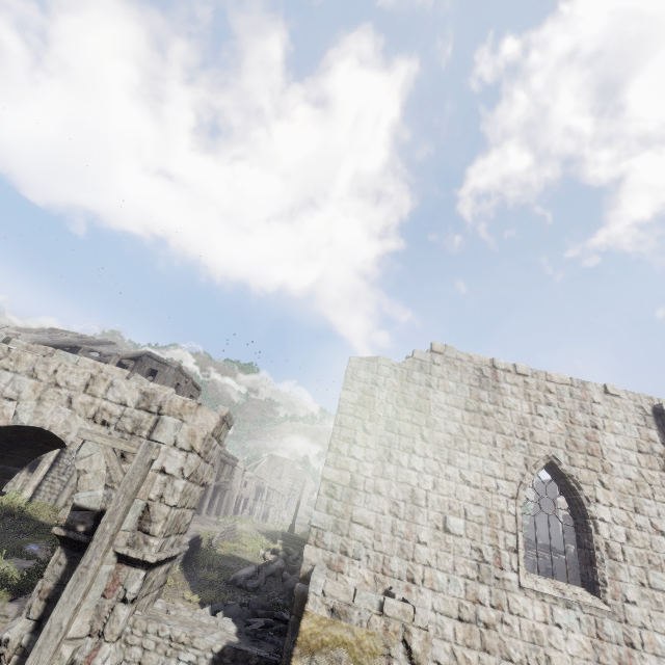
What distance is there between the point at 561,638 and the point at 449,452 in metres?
4.41

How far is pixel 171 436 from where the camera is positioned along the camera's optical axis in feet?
27.8

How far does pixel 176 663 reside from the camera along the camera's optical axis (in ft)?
22.5

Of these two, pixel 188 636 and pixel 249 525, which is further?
pixel 249 525

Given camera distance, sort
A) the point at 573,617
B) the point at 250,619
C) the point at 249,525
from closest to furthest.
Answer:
1. the point at 573,617
2. the point at 250,619
3. the point at 249,525

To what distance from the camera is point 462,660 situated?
23.8 feet

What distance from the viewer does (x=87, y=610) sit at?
21.9 feet

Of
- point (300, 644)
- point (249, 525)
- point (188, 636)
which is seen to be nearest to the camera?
point (300, 644)

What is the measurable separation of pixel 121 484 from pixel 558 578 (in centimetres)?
4490

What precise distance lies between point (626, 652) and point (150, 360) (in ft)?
77.4

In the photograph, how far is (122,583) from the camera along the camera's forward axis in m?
7.05

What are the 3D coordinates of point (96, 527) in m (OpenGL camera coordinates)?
(-5.30, -4.36, -7.45)

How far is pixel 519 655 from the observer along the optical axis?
24.0 feet

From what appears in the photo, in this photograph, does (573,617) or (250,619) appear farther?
(250,619)

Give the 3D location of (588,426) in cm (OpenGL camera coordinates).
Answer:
(765, -281, -994)

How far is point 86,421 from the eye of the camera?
8461 mm

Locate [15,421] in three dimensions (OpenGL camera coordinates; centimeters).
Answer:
(-776, -217, -812)

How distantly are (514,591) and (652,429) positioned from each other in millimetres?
6529

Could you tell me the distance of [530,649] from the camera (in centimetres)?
737

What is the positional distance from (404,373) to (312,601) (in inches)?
253

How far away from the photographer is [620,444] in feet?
31.9

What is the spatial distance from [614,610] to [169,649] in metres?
10.1
